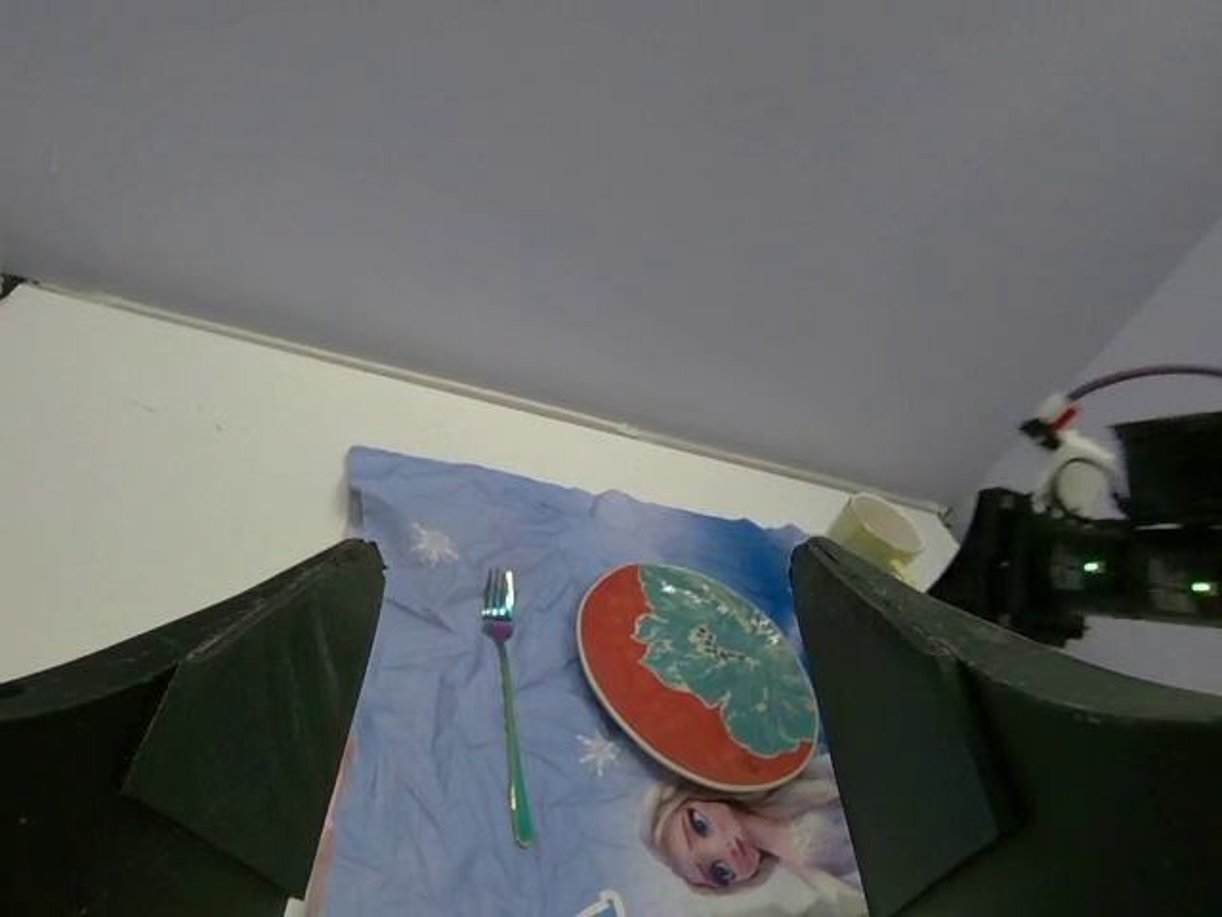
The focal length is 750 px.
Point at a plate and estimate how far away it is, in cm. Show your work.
Position in the image: (690, 667)
Endpoints: (601, 578), (795, 773)
Size in pixels = sqrt((795 - 601)**2 + (773 - 578)**2) = 275 px
Actual size ~ 21.2 cm
Distance from the camera = focal length * actual size / size in pixels = 750 * 21.2 / 275 = 57.8 cm
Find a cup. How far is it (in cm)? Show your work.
Position in the image: (871, 526)
Endpoints: (842, 510), (917, 553)
Size in pixels = sqrt((917 - 842)**2 + (553 - 510)**2) = 86 px
Actual size ~ 8.0 cm
Distance from the camera = focal length * actual size / size in pixels = 750 * 8.0 / 86 = 69.8 cm
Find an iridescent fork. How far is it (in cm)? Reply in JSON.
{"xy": [499, 591], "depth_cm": 58.2}
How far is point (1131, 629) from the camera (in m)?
0.863
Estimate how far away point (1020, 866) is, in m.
0.070
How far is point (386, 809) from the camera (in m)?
0.422
